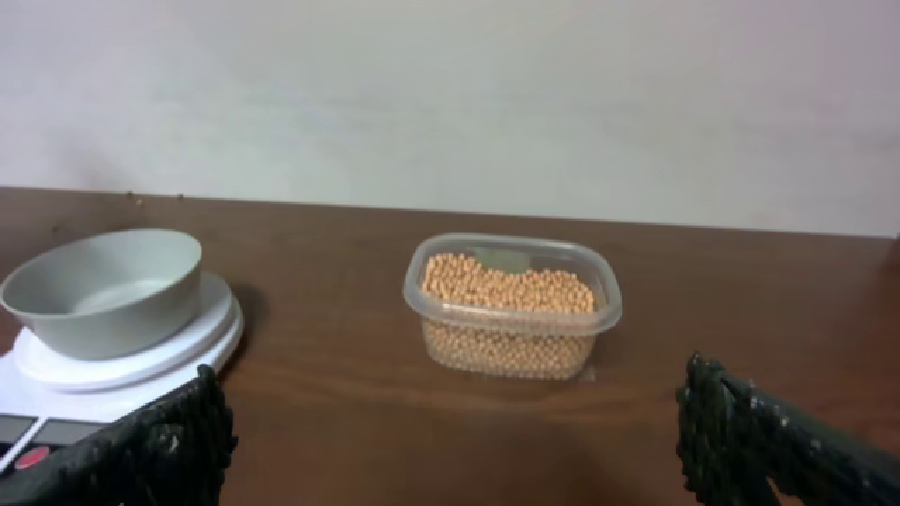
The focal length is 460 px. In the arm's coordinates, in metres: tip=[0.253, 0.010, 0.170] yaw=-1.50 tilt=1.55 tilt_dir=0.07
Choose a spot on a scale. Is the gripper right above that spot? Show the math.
Scale: pixel (66, 395)
Where the gripper would land: below the picture
Offset right in the picture ≈ -0.245 m
Offset up in the picture ≈ 0.149 m
Picture right, in the arm's axes = (cos(yaw), sin(yaw)) = (cos(-1.50), sin(-1.50)) = (0.071, -0.997)
Picture up, in the arm's axes = (-sin(yaw), cos(yaw)) = (0.997, 0.071)
Move = offset right × picture right + offset up × picture up = -0.245 × (0.071, -0.997) + 0.149 × (0.997, 0.071) = (0.131, 0.255) m
Target = tip + move = (0.253, 0.010) + (0.131, 0.255) = (0.384, 0.265) m
Distance to move = √(0.131² + 0.255²) = 0.287 m
Lined up (within 0.02 m)? 0.287 ≥ 0.02, so no
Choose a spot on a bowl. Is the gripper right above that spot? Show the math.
Bowl: pixel (101, 295)
Where the gripper would land: below the picture
Offset right in the picture ≈ -0.272 m
Offset up in the picture ≈ 0.232 m
Picture right, in the arm's axes = (cos(yaw), sin(yaw)) = (cos(-1.50), sin(-1.50)) = (0.071, -0.997)
Picture up, in the arm's axes = (-sin(yaw), cos(yaw)) = (0.997, 0.071)
Move = offset right × picture right + offset up × picture up = -0.272 × (0.071, -0.997) + 0.232 × (0.997, 0.071) = (0.212, 0.288) m
Target = tip + move = (0.253, 0.010) + (0.212, 0.288) = (0.465, 0.298) m
Distance to move = √(0.212² + 0.288²) = 0.358 m
Lined up (within 0.02 m)? 0.358 ≥ 0.02, so no
